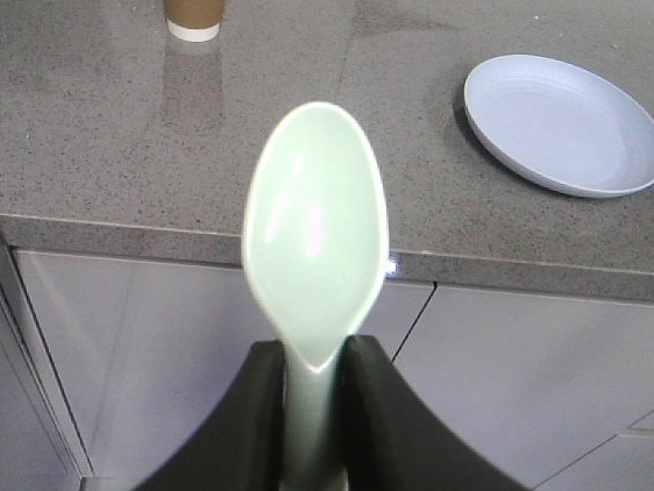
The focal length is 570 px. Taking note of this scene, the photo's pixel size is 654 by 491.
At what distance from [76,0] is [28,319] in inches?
14.67

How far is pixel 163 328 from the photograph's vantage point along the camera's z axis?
619mm

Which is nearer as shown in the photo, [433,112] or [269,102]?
[269,102]

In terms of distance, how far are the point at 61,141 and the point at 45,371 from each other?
0.31 m

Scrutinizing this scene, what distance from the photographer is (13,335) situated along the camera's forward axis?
0.58 metres

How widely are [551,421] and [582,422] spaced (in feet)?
0.15

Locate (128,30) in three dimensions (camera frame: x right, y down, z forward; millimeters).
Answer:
(-226, -244, 649)

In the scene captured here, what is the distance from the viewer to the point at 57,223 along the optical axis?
0.47 metres

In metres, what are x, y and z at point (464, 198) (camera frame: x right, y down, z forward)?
(0.136, -0.047, 0.576)

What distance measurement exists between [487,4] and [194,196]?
1.900 ft

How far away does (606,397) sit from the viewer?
77.7cm

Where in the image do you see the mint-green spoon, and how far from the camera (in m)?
(314, 228), 0.134 m

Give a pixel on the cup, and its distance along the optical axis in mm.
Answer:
(193, 7), 625 mm

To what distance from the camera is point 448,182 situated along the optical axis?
0.59 m

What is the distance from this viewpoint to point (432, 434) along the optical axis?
0.272 feet

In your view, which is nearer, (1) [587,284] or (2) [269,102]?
(1) [587,284]

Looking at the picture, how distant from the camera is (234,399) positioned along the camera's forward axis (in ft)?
0.30

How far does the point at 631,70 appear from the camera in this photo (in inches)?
31.43
